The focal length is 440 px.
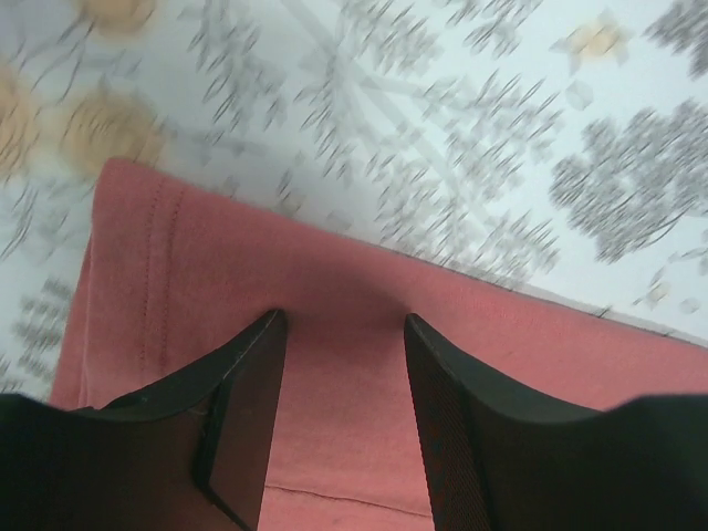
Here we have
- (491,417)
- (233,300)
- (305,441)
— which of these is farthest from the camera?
(305,441)

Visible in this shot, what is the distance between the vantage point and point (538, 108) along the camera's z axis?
0.461 feet

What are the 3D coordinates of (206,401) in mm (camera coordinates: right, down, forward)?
(-24, 23, 75)

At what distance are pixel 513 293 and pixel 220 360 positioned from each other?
0.355 ft

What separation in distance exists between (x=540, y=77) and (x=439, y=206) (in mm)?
51

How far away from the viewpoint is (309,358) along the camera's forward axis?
0.510ft

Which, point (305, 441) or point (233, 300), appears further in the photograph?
point (305, 441)

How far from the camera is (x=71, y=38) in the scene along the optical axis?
12.0 cm

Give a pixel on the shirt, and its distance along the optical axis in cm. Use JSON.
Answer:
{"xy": [332, 443], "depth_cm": 16.7}

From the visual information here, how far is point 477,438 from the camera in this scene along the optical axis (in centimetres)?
6.5

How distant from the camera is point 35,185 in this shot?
0.426ft

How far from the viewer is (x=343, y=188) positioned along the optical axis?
5.55 inches

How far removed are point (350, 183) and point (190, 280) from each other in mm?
61

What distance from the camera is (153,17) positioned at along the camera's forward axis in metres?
0.120

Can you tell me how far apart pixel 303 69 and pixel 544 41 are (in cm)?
7.6

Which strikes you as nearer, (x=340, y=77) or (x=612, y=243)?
(x=340, y=77)

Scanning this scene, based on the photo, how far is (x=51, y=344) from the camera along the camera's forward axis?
0.145 m

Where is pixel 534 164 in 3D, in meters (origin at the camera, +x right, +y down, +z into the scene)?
(0.064, -0.036, 0.146)
